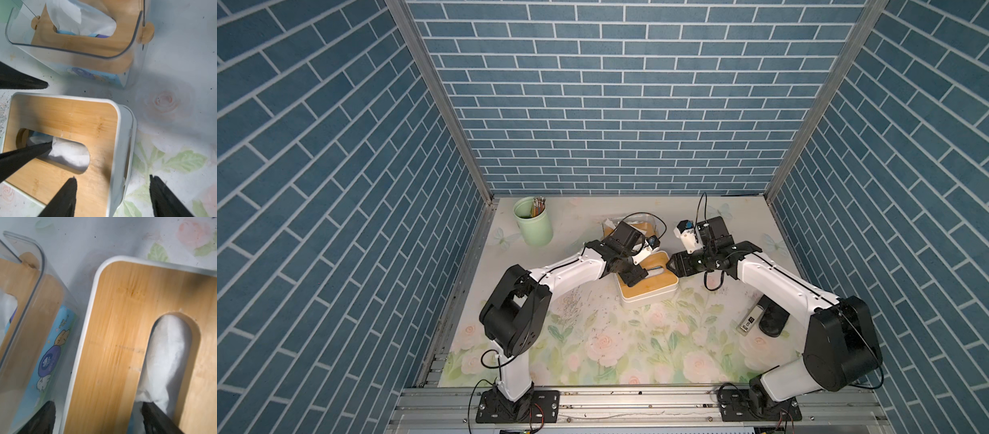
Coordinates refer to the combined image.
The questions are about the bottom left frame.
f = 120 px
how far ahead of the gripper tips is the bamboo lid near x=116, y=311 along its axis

2.4 centimeters

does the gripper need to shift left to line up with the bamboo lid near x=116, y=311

No

